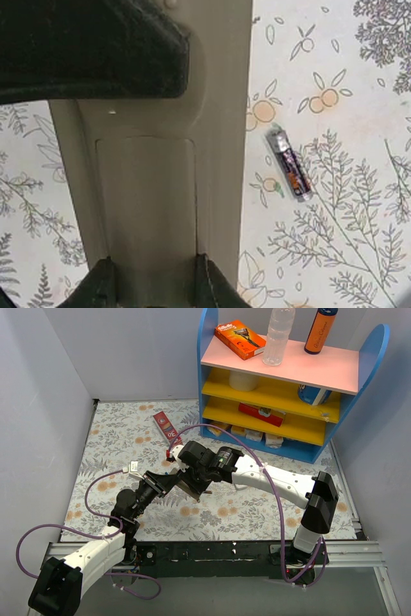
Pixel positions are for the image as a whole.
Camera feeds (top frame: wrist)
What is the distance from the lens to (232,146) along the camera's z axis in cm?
13.7

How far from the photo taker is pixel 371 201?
0.305m

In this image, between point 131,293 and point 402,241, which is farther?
point 402,241

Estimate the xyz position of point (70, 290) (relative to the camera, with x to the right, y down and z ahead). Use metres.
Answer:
(-0.086, 0.087, 0.310)

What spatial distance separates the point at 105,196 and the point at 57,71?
45 millimetres

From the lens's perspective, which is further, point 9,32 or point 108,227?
point 108,227

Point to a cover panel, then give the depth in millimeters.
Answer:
[153,206], 134 millimeters

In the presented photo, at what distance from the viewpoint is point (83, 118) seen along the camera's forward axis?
0.128m

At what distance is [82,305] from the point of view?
0.100 metres

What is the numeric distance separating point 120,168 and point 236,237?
0.138ft

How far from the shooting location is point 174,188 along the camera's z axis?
0.440 feet

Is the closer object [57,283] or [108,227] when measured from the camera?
[108,227]

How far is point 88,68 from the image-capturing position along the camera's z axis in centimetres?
10.0

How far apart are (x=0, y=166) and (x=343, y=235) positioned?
0.208 m

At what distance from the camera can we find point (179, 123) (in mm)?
126

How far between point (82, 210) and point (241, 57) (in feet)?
0.207

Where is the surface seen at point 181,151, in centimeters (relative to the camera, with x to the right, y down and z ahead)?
(-0.6, -0.1, 13.1)

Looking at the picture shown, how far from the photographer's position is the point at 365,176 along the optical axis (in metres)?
0.301
